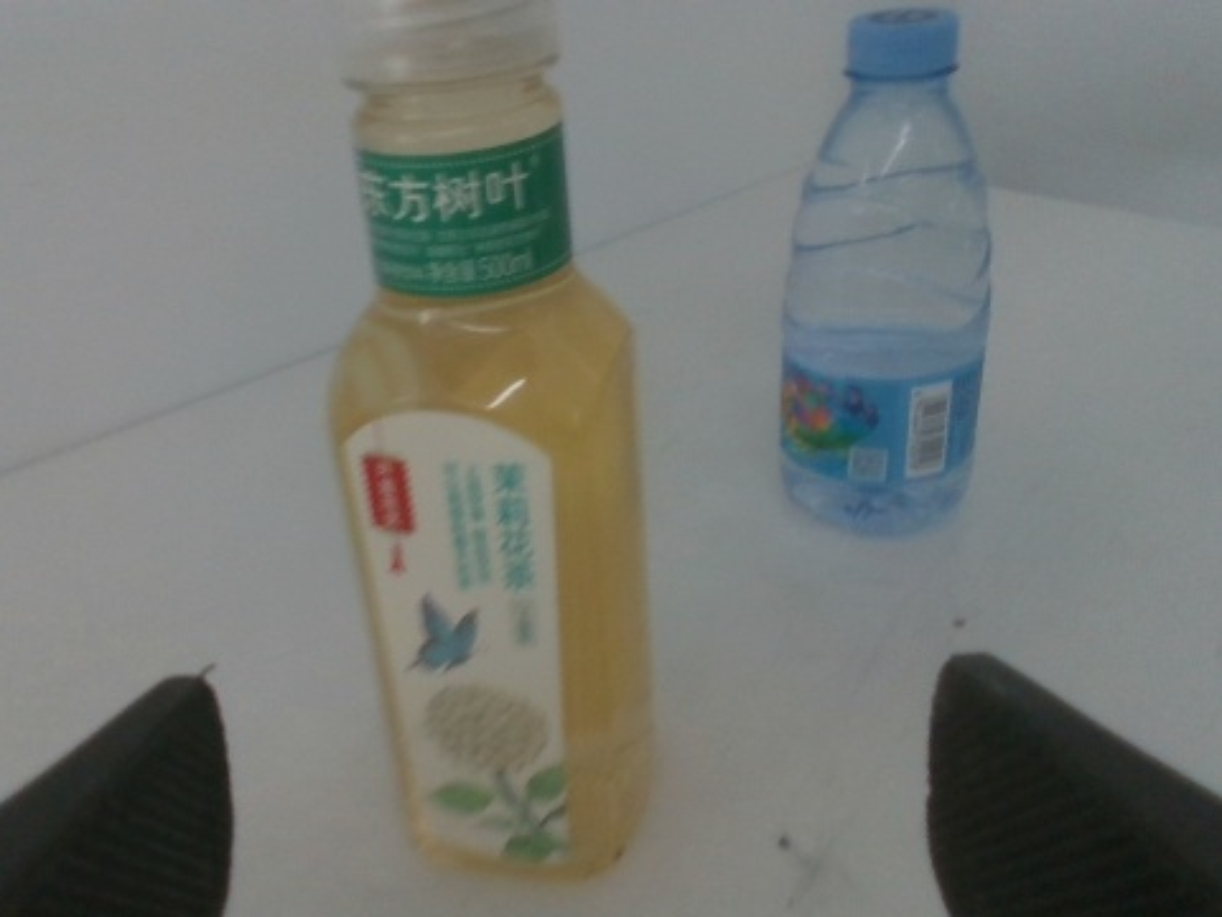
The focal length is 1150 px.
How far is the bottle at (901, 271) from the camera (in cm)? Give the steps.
Actual size ~ 5.7 cm
Opposite edges: (791, 268), (989, 275)
Apparent size = sqrt((989 - 791)**2 + (275 - 268)**2) = 198 px
Depth = focal length * actual size / apparent size = 1150 * 5.7 / 198 = 33.1 cm
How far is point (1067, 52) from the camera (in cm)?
75.5
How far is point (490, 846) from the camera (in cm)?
27.1
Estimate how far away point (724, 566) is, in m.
0.38
